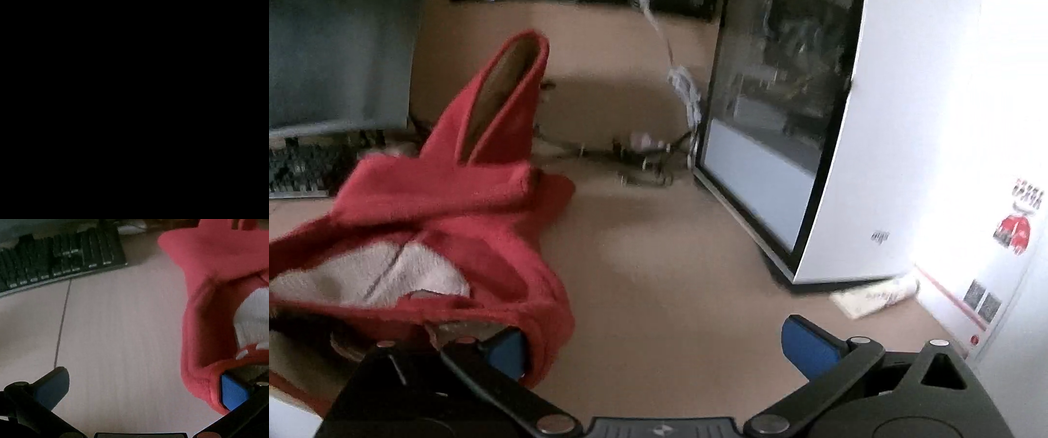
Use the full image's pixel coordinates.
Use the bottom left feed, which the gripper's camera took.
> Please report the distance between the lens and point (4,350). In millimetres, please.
308 millimetres
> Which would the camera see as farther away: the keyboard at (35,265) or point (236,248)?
the keyboard at (35,265)
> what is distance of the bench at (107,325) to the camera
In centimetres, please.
32.4 centimetres
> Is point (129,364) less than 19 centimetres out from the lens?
no
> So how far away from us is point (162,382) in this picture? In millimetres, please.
247 millimetres
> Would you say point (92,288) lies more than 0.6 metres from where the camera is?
no
